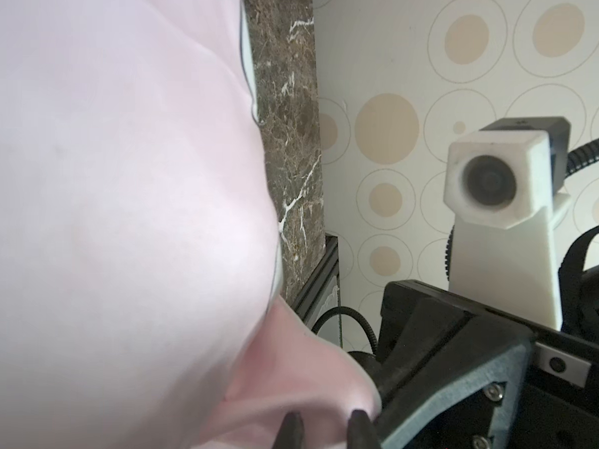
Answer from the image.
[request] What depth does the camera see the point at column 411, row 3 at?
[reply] That's 48.2 centimeters.
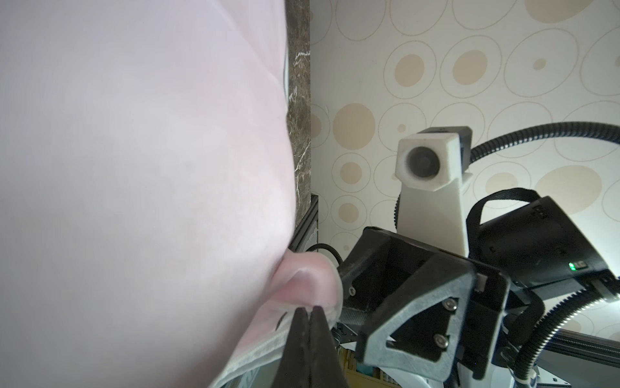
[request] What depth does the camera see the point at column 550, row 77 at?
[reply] That's 40.4 centimeters.
